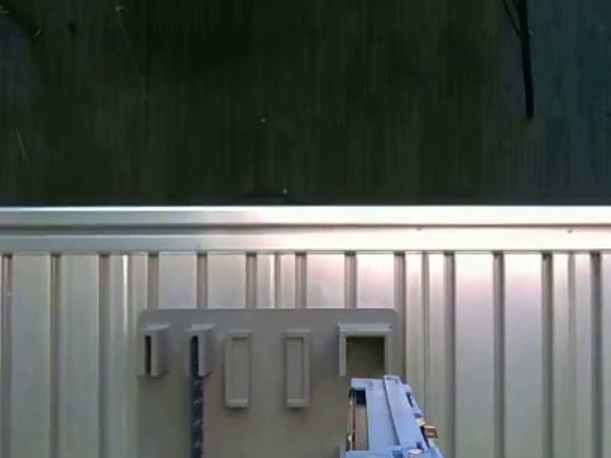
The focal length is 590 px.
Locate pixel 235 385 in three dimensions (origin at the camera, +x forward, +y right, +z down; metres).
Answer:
(0.457, -0.053, 0.121)

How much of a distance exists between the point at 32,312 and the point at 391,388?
0.369 metres

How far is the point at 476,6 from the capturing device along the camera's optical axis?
1.309 m

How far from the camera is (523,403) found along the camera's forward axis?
1.490ft

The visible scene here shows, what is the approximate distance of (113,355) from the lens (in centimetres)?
48.2

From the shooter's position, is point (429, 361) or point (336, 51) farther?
point (336, 51)

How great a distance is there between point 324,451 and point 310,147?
0.930 metres

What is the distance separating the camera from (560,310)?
0.458 meters

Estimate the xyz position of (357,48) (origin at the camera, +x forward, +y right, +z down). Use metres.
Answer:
(1.325, 0.116, -0.396)

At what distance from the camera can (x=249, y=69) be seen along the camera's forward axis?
1.342m

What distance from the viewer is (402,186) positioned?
50.78 inches

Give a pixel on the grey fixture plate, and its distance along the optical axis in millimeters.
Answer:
(268,395), 459 millimeters

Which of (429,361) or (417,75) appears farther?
(417,75)

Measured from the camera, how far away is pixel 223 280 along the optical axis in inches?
18.92

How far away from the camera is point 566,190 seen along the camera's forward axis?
1259 millimetres

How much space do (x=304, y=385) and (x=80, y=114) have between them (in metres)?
1.103

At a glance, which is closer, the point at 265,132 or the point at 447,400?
the point at 447,400

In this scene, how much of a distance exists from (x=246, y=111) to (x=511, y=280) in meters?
0.966
